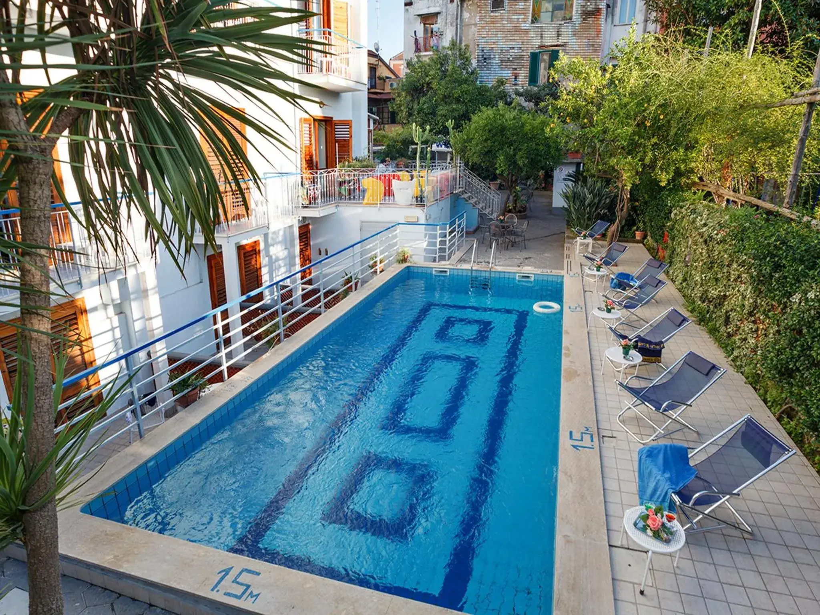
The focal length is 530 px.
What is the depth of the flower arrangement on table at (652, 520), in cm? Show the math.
Edges: (637, 516), (673, 534)
Physical span ≈ 32.4 cm
Span in pixels = √((673 - 637)² + (534 - 516)²) = 40 px
Distance = focal length × physical span / span in pixels = 530 × 32.4 / 40 = 429.3 cm
